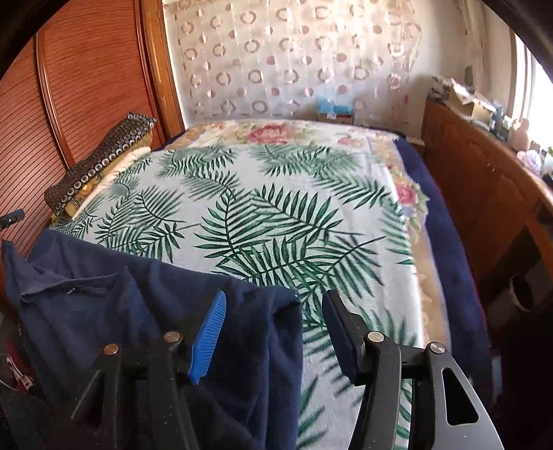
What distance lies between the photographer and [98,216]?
0.28 metres

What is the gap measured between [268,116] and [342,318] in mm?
2162

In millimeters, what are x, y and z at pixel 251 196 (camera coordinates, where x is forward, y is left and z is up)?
(264, 29, 35)

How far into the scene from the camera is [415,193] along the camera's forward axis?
73.3 cm

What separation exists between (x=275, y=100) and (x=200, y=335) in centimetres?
212.4

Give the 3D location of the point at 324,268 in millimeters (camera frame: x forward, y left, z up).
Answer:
(184, -41, -37)

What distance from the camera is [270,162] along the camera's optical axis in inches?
12.69

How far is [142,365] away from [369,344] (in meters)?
0.08

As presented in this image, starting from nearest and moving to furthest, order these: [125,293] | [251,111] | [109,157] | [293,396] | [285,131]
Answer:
[293,396] → [125,293] → [109,157] → [285,131] → [251,111]

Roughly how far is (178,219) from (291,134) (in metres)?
1.08

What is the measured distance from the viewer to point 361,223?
8.62 inches

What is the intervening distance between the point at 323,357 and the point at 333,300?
64mm

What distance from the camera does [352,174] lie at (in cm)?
28.8

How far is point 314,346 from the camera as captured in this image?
0.445 ft

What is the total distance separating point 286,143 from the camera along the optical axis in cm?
109.3

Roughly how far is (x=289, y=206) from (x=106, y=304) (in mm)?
213

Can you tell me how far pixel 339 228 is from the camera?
21.6 cm

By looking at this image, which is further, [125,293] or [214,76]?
[214,76]

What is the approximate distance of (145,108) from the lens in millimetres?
1047

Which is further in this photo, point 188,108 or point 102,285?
point 188,108

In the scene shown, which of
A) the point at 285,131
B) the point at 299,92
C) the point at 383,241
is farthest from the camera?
the point at 299,92

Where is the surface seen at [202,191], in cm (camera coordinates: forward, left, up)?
(28.4, 9.9, 4.6)

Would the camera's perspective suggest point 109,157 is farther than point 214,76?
No
